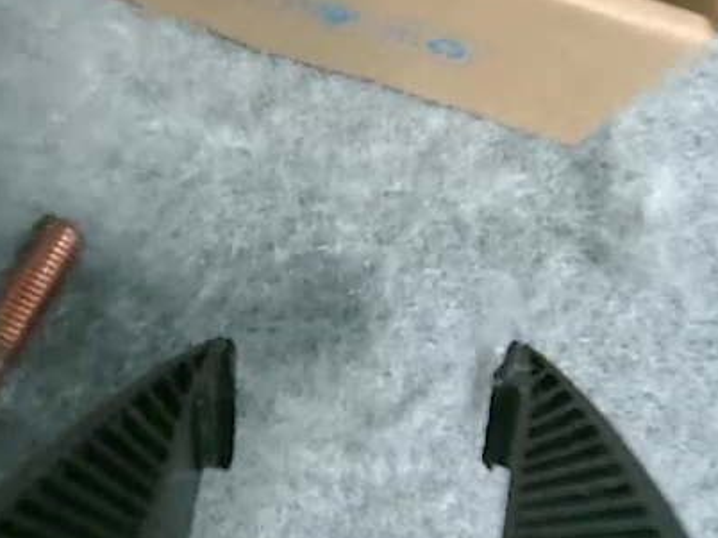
### how far is the spot at pixel [199, 47] from the spot at pixel [300, 2] in real life
Roughly is fine.
0.04 m

### What's the camera's distance to the spot at pixel [634, 111]? Roughly is fine.
0.19 m

### depth of the spot at pixel [433, 97]
Roughly is fine.
0.18 m

### whether the spot at pixel [300, 2] is farther from the viewer than the spot at pixel [199, 47]
Reply YES or NO.
NO

